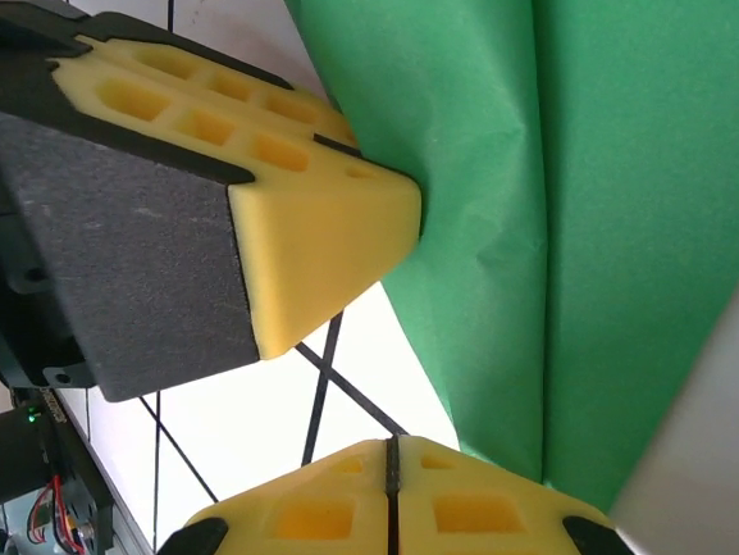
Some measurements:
Camera-to-point at (x=415, y=41) range? (in inches) Leave out the unit.
Answer: 3.2
How far is the point at (x=401, y=496) from where the picture was taken? (in inches) Leave out the unit.
Answer: 2.7
Along the viewing direction, how far away is the point at (x=559, y=241)? (in inches) Leave out the unit.
Answer: 3.4
Give the depth of the point at (x=48, y=333) relative to the camera. (in inches) Leave out the unit.
Answer: 4.0
Where along the depth axis is the point at (x=471, y=490), counting from the camera? (in inches) Leave out the unit.
Answer: 2.7
Along the viewing direction, how far away is the point at (x=616, y=435)? (in inches) Leave out the unit.
Answer: 3.3
Depth of the point at (x=142, y=542) from the viewer? (in inches) Leave out the unit.
Answer: 11.7
How far is the point at (x=401, y=496) to the point at (x=471, y=490)? (in inches) Leave out the unit.
Answer: 0.4
